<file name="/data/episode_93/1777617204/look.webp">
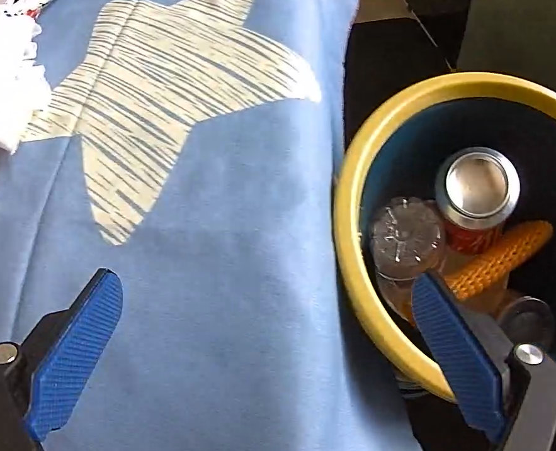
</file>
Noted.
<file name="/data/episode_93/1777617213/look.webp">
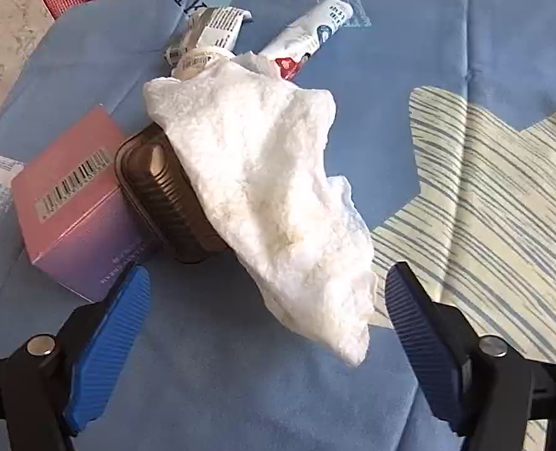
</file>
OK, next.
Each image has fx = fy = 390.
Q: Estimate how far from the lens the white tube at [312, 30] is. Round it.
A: 10 in.
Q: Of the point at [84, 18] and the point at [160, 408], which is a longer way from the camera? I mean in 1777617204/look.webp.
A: The point at [84, 18].
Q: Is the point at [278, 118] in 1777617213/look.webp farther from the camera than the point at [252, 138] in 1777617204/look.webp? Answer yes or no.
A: No.
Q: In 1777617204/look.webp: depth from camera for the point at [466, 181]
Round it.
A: 10 in.
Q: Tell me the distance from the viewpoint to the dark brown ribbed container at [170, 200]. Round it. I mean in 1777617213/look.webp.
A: 6 in.
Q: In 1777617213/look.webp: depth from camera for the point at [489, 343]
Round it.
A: 3 in.
